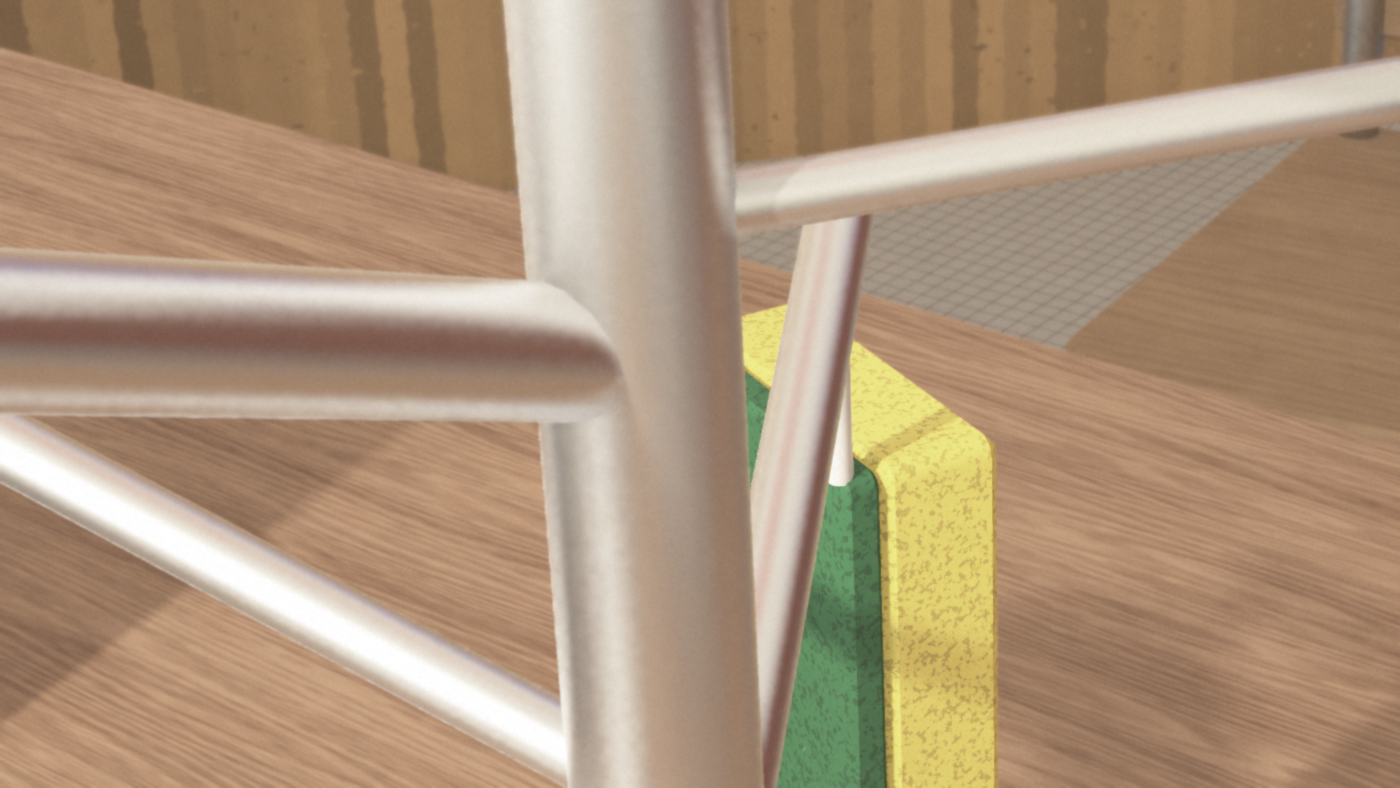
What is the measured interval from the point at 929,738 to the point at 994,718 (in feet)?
0.038

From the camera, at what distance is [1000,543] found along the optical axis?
2.532 feet

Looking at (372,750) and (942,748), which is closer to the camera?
(942,748)

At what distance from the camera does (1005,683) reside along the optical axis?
0.711m

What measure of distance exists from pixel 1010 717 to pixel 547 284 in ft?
1.513

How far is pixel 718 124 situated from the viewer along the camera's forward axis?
9.78 inches

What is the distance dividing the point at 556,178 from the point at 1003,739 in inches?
18.13

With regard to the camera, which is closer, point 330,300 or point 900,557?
point 330,300

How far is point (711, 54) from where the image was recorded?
24.5cm

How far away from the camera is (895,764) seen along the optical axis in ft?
1.405

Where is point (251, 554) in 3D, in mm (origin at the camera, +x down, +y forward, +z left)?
(16, 298, 46)

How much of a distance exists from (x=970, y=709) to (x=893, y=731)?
0.042ft

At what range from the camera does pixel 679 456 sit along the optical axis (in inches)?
10.17

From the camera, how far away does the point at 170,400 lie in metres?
0.221

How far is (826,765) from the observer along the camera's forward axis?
1.419 feet

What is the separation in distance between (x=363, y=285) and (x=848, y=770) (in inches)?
8.15

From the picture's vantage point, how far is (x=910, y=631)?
419mm

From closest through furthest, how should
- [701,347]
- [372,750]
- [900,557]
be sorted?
[701,347]
[900,557]
[372,750]

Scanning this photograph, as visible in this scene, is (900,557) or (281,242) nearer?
(900,557)

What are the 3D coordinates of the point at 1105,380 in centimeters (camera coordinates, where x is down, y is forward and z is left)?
(-0.4, 85.4, -11.9)

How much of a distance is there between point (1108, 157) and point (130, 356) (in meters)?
0.091

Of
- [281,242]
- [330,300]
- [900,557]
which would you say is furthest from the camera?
[281,242]

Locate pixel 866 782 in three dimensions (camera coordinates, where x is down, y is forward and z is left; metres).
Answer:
(0.057, 0.426, -0.024)
